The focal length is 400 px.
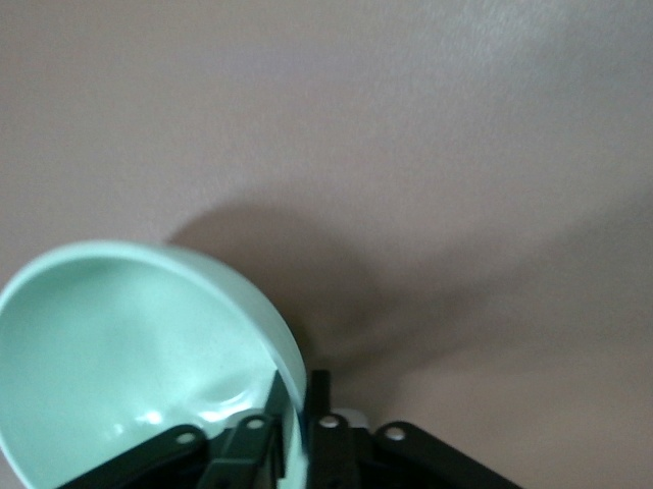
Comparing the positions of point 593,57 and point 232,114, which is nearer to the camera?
point 593,57

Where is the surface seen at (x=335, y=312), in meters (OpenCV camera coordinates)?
(0.003, 0.030, 0.179)

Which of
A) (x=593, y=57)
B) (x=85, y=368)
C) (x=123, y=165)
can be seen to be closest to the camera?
(x=593, y=57)

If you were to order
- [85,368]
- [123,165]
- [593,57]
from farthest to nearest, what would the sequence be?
[123,165] > [85,368] > [593,57]

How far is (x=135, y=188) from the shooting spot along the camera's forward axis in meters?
0.186

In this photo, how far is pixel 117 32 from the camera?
0.564ft

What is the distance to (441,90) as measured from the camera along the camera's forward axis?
5.95 inches

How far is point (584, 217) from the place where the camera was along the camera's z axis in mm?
150

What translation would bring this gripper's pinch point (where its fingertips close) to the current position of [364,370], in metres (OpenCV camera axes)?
(0.027, -0.002, 0.018)

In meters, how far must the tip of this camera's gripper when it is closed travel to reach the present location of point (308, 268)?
0.052

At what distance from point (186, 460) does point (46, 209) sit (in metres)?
0.161

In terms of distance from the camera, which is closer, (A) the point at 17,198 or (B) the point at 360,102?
(B) the point at 360,102

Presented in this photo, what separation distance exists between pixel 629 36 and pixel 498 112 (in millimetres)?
47

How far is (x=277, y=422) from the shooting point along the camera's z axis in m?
0.121

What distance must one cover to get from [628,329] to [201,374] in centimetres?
18.0

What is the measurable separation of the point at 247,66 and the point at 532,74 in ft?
0.365

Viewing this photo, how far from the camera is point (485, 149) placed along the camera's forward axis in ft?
0.500

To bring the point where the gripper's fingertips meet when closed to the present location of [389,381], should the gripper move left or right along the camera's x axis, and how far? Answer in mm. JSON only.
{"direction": "right", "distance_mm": 39}

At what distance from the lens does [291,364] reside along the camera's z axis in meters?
0.141

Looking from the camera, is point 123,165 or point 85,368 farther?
point 123,165

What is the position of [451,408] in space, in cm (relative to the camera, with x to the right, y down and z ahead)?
(5.5, 7.3, 17.8)

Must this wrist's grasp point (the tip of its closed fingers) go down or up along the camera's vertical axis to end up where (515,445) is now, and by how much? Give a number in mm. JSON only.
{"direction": "down", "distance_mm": 30}

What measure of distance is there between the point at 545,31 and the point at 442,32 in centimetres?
3.6

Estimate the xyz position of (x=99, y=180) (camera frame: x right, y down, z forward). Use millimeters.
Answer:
(-111, -32, 189)

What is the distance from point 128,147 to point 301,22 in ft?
0.316

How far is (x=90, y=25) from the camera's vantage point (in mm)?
174

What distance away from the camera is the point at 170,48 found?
169 mm
